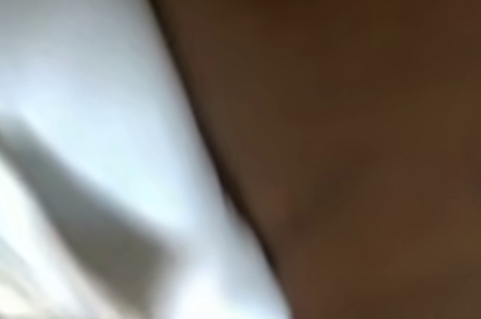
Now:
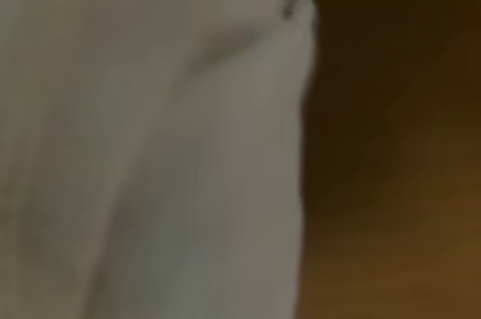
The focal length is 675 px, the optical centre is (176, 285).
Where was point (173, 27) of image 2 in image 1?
out of view
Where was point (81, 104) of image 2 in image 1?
out of view
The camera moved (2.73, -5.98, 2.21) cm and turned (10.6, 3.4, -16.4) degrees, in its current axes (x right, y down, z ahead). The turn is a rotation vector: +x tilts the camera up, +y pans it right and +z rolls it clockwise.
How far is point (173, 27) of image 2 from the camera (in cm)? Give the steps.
In image 1: out of view, so can't triangulate
Depth: about 10.4 cm
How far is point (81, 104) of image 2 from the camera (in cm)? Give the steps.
In image 1: out of view, so can't triangulate
Depth: about 10.5 cm
